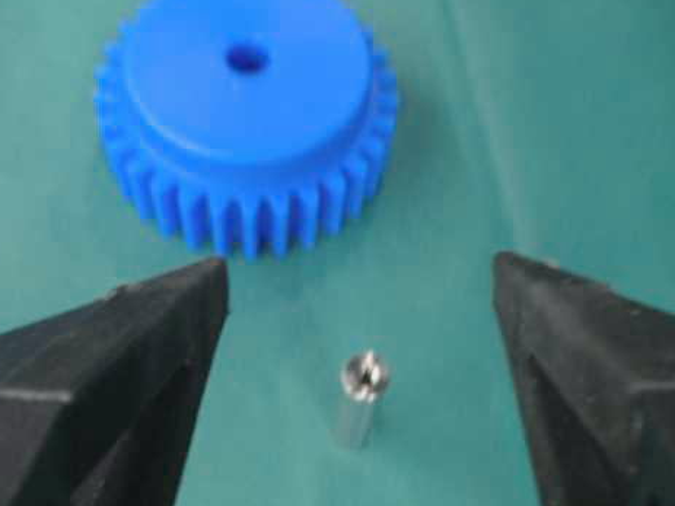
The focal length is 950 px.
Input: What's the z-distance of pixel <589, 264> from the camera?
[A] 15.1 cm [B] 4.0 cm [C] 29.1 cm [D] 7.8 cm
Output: C
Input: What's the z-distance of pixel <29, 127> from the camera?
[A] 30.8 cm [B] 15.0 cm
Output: A
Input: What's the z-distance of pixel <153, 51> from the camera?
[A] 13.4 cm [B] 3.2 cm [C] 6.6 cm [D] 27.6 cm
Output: D
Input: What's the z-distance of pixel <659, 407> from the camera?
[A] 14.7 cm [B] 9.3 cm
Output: B
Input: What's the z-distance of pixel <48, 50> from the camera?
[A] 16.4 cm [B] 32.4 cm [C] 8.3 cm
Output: B
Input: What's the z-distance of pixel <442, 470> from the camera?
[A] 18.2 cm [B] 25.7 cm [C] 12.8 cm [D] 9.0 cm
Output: B
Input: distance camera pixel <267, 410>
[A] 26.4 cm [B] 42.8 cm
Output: A
